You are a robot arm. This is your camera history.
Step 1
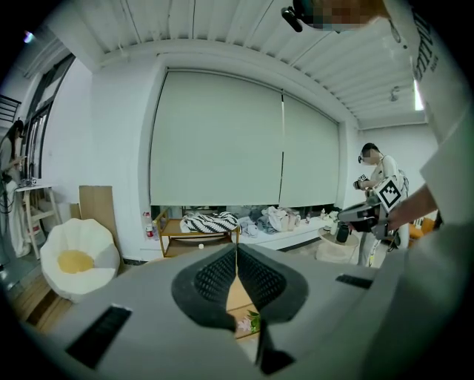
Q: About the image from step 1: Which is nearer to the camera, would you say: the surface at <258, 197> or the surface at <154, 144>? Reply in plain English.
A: Between the surface at <258, 197> and the surface at <154, 144>, the one more in the foreground is the surface at <154, 144>.
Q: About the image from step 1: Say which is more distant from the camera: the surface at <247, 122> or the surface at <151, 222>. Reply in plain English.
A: Of the surface at <247, 122> and the surface at <151, 222>, the camera is farther from the surface at <247, 122>.
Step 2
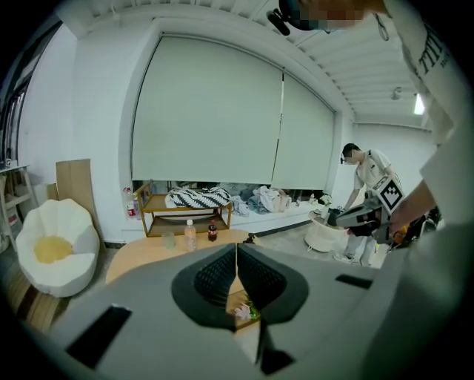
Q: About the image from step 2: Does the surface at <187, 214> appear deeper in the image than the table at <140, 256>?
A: Yep.
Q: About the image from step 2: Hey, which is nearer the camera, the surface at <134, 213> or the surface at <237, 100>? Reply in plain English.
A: Of the surface at <134, 213> and the surface at <237, 100>, the one in front from the camera's view is the surface at <134, 213>.
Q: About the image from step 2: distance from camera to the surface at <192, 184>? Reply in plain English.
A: Measured from the camera, the surface at <192, 184> is 1.29 m away.
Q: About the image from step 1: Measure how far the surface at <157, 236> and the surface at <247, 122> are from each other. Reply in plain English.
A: The vector from the surface at <157, 236> to the surface at <247, 122> has a length of 1.77 m.
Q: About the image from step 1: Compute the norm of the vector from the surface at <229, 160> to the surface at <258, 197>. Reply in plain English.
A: Straight-line distance, the surface at <229, 160> to the surface at <258, 197>: 0.64 m.
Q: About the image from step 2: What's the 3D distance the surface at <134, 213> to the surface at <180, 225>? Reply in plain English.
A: The direct distance between the surface at <134, 213> and the surface at <180, 225> works out to 0.53 m.
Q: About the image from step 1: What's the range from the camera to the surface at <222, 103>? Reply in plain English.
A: Relative to the camera, the surface at <222, 103> sits at a depth of 1.22 m.
